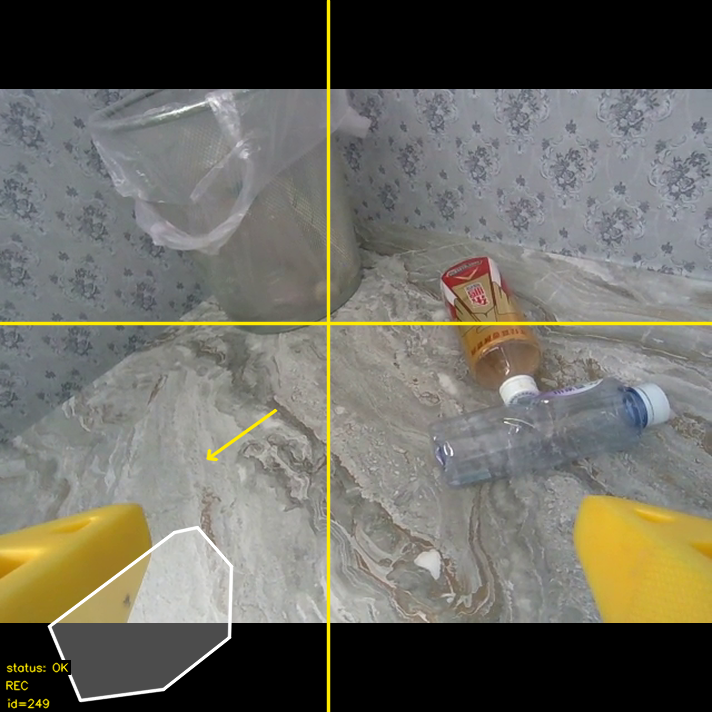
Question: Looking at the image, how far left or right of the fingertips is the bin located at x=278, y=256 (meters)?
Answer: left: 0.089

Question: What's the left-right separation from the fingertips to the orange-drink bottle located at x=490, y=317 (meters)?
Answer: right: 0.124

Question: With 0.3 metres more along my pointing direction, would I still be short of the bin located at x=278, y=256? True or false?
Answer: True.

